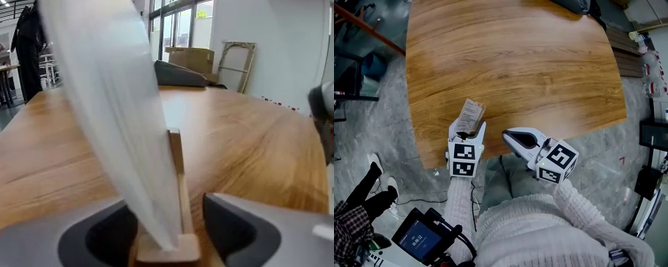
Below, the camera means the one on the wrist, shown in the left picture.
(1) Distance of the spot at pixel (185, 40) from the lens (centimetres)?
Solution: 347 cm
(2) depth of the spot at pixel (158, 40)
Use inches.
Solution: 167 in
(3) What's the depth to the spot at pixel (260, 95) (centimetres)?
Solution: 209 cm
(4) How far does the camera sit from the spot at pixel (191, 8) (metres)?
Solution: 2.89 m
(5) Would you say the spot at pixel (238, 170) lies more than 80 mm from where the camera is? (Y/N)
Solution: Y
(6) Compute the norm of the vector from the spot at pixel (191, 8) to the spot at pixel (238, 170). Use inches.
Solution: 180 in
